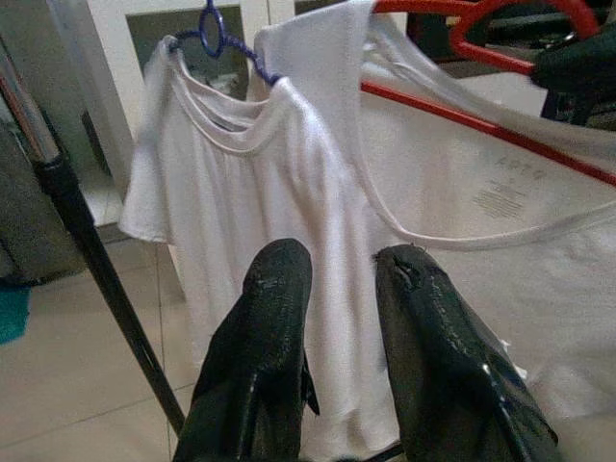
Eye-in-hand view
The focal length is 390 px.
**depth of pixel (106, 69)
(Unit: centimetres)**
About 80.5 centimetres

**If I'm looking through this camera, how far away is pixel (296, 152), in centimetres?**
About 30.2 centimetres

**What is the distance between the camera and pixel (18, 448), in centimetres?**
About 82.4 centimetres

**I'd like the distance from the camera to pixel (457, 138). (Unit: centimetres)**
About 28.4 centimetres

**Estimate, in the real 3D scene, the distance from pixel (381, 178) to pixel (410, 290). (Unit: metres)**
About 0.253 metres

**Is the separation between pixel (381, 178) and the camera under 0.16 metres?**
No

